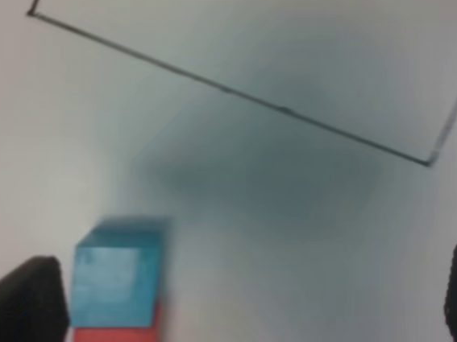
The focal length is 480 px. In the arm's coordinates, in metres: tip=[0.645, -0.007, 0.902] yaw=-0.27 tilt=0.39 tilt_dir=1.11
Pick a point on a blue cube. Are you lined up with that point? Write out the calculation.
Blue cube: pixel (118, 277)
Spot straight below the gripper: (218, 203)
Error right in the picture ~ -0.050 m
Error up in the picture ~ -0.030 m
Picture right, in the arm's axes = (cos(yaw), sin(yaw)) = (cos(-0.27), sin(-0.27)) = (0.964, -0.267)
Picture up, in the arm's axes = (-sin(yaw), cos(yaw)) = (0.267, 0.964)
Move = error right * picture right + error up * picture up = -0.050 * (0.964, -0.267) + (-0.030) * (0.267, 0.964) = (-0.056, -0.016) m
Target = tip + move = (0.645, -0.007) + (-0.056, -0.016) = (0.589, -0.023) m
Distance to move = sqrt((-0.056)**2 + (-0.016)**2) = 0.058 m
Lined up (within 0.02 m)? 0.058 >= 0.02, so no
